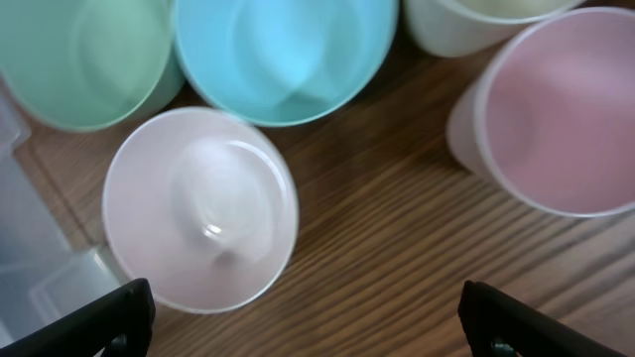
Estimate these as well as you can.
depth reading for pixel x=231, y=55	21.4 centimetres.
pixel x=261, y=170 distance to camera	22.3 centimetres.
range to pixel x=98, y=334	7.0 centimetres.
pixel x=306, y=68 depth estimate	21.3 centimetres.
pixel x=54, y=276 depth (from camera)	25.3 centimetres.
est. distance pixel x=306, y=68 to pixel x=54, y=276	25.4 centimetres.
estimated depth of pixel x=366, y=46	20.1 centimetres.
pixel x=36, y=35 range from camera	20.9 centimetres.
